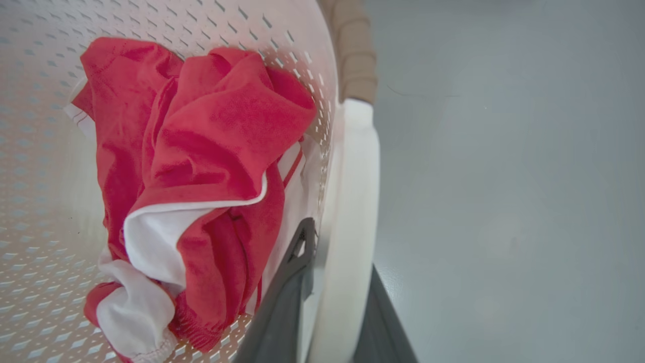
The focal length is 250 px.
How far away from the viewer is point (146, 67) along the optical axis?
16.1 centimetres

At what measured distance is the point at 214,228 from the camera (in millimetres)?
128

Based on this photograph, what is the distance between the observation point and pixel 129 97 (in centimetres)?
16.5

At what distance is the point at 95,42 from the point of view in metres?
0.161

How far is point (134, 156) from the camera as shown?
165 millimetres

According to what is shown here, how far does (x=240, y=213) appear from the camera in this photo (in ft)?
0.443

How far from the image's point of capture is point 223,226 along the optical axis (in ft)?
0.435

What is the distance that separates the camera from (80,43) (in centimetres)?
17.1

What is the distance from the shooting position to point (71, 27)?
0.161 metres
